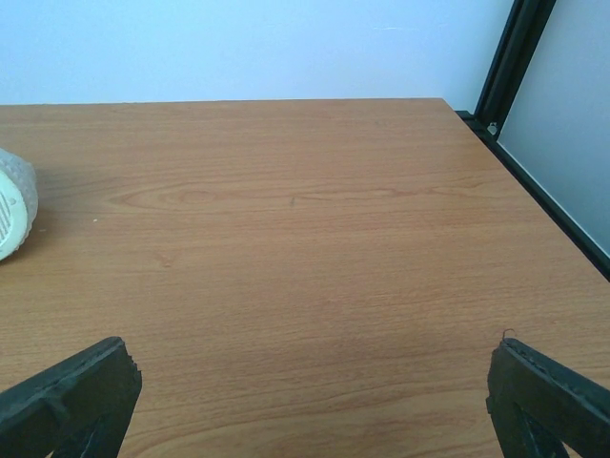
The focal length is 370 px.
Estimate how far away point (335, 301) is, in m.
0.230
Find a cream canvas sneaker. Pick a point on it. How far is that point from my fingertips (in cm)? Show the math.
Where the fingertips would meet: pixel (309, 360), depth ≈ 9.5 cm
Cream canvas sneaker: pixel (17, 176), depth ≈ 22.3 cm
Forward = object depth − fingertip depth = 22.3 − 9.5 = 12.8 cm
Right of the fingertips ≈ -17.5 cm
Down from the fingertips ≈ -6.5 cm
Straight-line distance = √(forward² + right² + down²) = √(12.8² + (-17.5)² + (-6.5)²) = 22.6 cm
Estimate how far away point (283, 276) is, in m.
0.244
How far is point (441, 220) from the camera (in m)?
0.292
